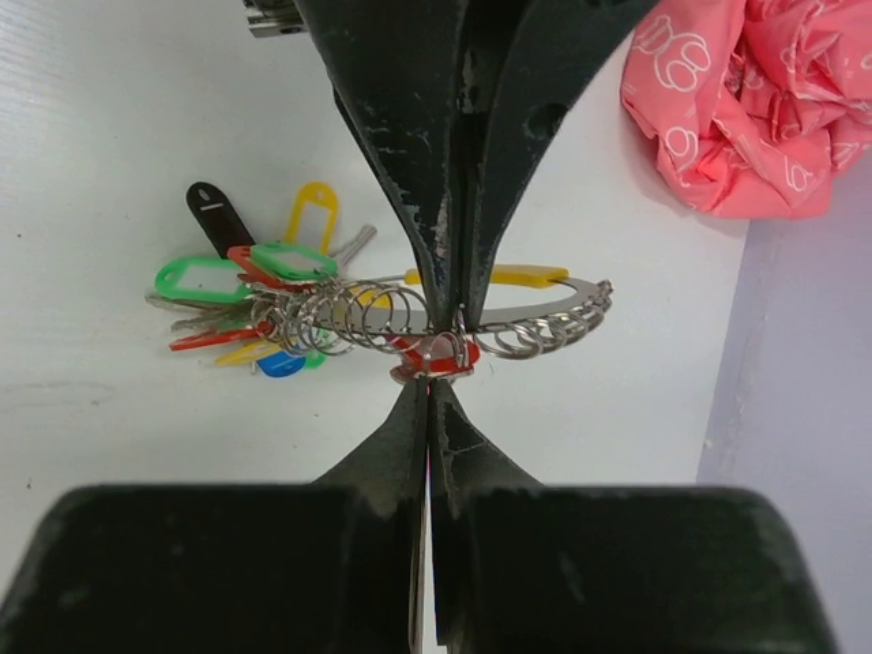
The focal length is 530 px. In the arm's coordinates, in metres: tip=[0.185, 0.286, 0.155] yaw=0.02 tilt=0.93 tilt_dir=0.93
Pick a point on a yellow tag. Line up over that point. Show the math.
Yellow tag: pixel (316, 194)
Going straight down, the gripper lands at: (405, 380)
Offset right in the picture: about 0.043 m, after correcting for the viewing angle (in raw pixels, the point is left of the landing spot)
Offset up in the picture: about 0.060 m
Picture right, in the arm's axes = (cos(yaw), sin(yaw)) = (cos(0.02), sin(0.02)) = (1.000, 0.020)
Picture up, in the arm's axes = (-sin(yaw), cos(yaw)) = (-0.020, 1.000)
Move = offset right * picture right + offset up * picture up = 0.043 * (1.000, 0.020) + 0.060 * (-0.020, 1.000) = (0.042, 0.061) m
Goal = tip + move = (0.185, 0.286) + (0.042, 0.061) = (0.227, 0.347) m
Length of the move = sqrt(0.042^2 + 0.061^2) = 0.074 m
Already lined up (within 0.02 m)? 0.074 >= 0.02, so no
